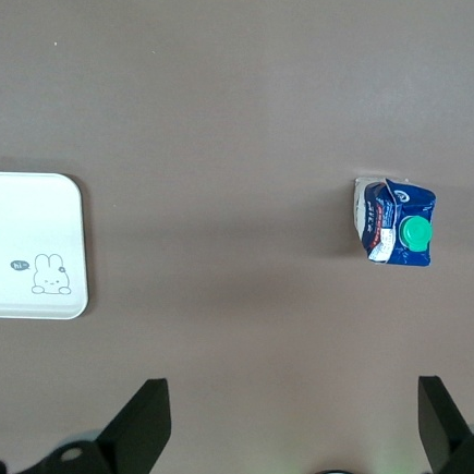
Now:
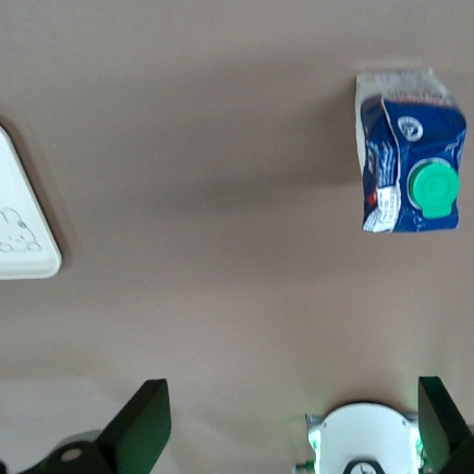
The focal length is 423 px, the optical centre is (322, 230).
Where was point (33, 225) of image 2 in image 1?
[72, 271]
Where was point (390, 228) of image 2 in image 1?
[386, 259]
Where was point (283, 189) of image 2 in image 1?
[291, 257]
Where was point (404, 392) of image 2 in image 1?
[372, 463]
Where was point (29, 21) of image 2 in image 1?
[128, 117]
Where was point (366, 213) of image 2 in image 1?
[370, 249]
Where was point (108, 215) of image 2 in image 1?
[141, 267]
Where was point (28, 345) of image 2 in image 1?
[17, 396]
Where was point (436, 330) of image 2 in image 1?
[405, 395]
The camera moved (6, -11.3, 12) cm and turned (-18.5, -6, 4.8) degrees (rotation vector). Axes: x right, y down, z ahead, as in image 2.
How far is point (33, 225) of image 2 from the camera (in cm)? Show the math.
Match in image 1: (72, 271)
Lens distortion: small
With the camera's turn undone = (72, 271) rotated by (18.5, 6, -4.8) degrees = (124, 153)
Disparity in x = 124 - 33 = 91 px
Pixels from centre = 124 - 322 = -198 px
Depth = (focal length · move right - pixels from centre · move ahead) / disparity = (423 · 6 - (-198) · 12) / 91 = (2538 - (-2376)) / 91 = 4914 / 91 = 54.0 cm
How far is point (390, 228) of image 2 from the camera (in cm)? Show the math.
Match in image 1: (386, 259)
Lens distortion: small
With the camera's turn undone = (386, 259) rotated by (18.5, 6, -4.8) degrees = (432, 111)
Disparity in y = 111 - 228 = -117 px
Pixels from centre = 111 - 230 = -119 px
Depth = (focal length · move down - pixels from centre · move ahead) / disparity = (423 · (-11.3) - (-119) · 12) / (-117) = (-4779.9 - (-1428)) / (-117) = -3351.9 / (-117) = 28.6 cm
